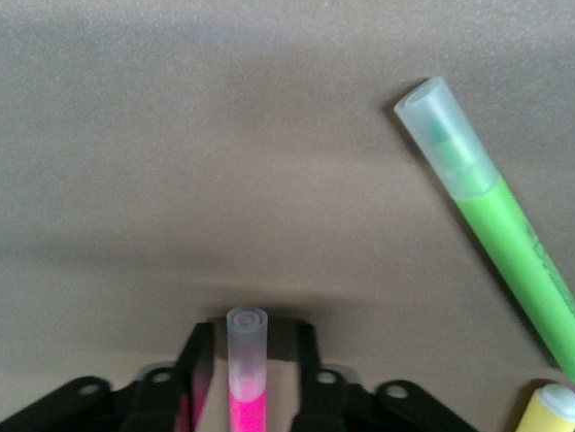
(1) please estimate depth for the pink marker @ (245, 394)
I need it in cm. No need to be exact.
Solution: Roughly 16 cm.
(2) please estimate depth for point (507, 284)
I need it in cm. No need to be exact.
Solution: Roughly 15 cm.
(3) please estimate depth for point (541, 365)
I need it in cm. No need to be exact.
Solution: Roughly 16 cm.
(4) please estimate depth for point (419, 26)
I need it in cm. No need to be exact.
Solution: Roughly 11 cm.
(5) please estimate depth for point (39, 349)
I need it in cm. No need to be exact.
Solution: Roughly 17 cm.
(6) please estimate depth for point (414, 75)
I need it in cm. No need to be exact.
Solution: Roughly 12 cm.
